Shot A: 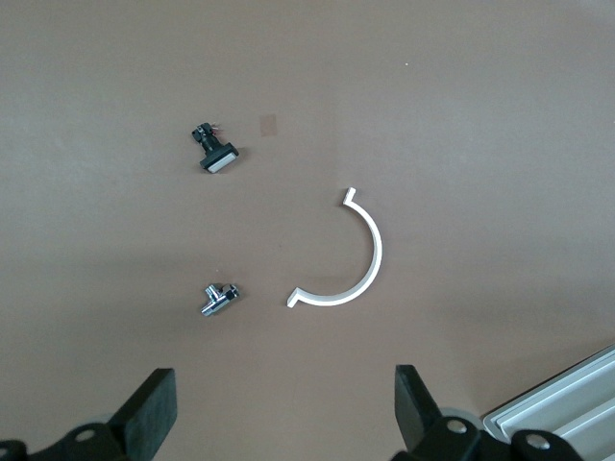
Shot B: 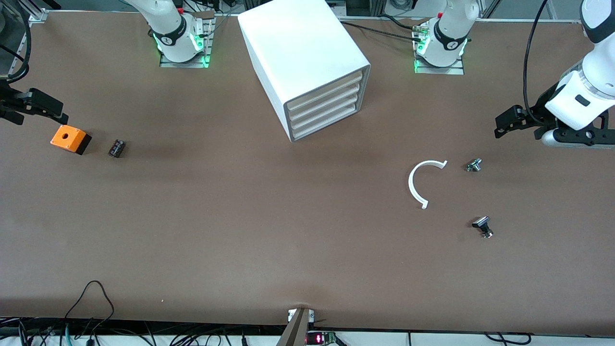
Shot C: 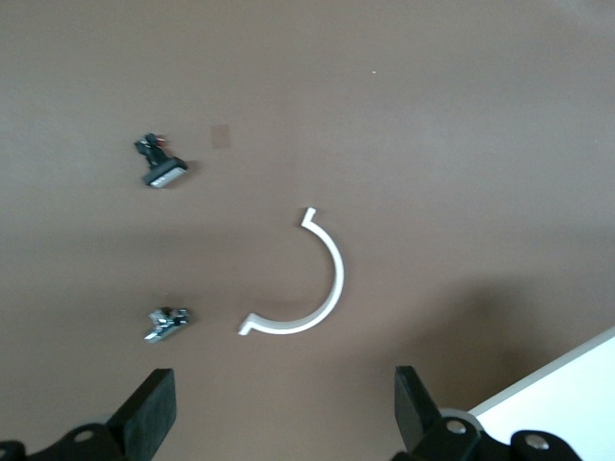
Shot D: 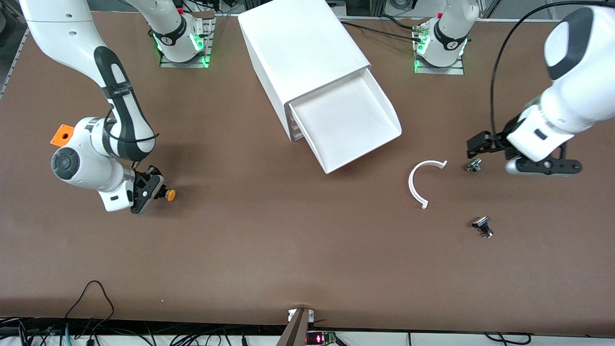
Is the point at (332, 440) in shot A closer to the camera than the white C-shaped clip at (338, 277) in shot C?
no
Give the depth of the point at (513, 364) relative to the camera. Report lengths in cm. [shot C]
approximately 55.1cm
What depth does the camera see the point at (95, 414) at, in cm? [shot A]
approximately 56.8cm
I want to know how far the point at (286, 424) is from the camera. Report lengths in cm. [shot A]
approximately 58.3cm
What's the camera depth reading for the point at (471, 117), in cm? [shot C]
approximately 49.7cm
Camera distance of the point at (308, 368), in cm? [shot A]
approximately 57.4cm
